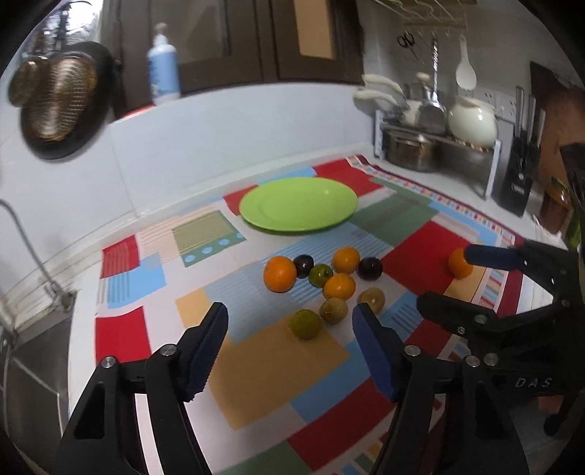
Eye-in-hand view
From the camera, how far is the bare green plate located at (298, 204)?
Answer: 0.425 m
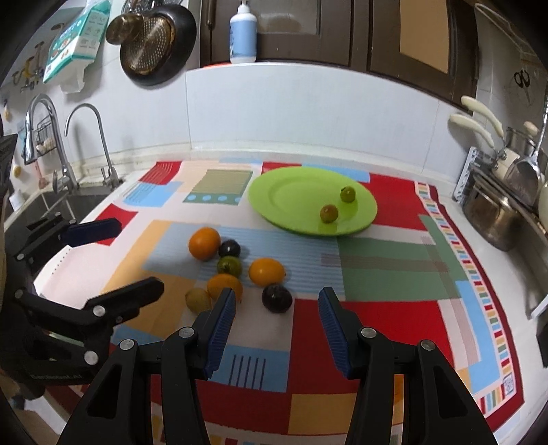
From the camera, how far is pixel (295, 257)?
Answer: 0.259 m
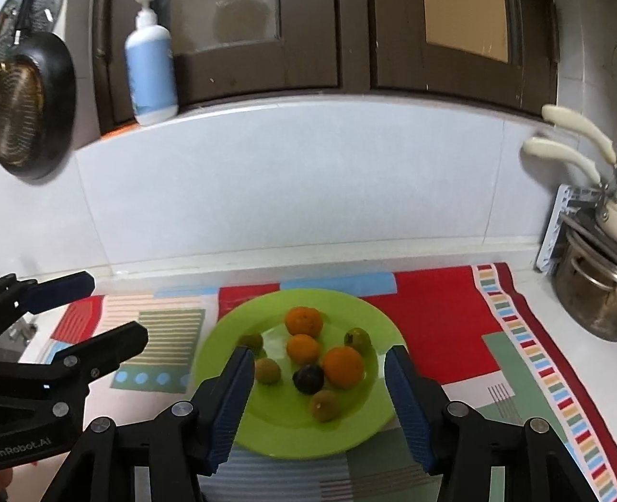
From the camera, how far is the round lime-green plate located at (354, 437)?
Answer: 0.204 m
